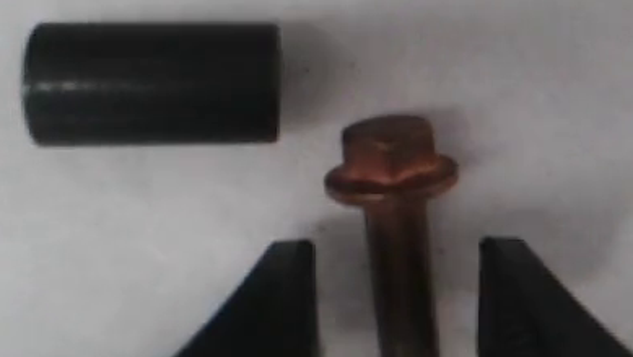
Q1. If I drew a straight line from the copper bolt at pixel (396,294) to the black sleeve at pixel (152,83), how long would it be?
A: 5.2 cm
B: 2.8 cm
A1. A: 5.2 cm

Q2. need width of the black sleeve
A2. 1.9 cm

Q3. From the camera, how far is the copper bolt?
A: 26.6 cm
B: 6.6 cm
C: 13.2 cm
A3. C: 13.2 cm

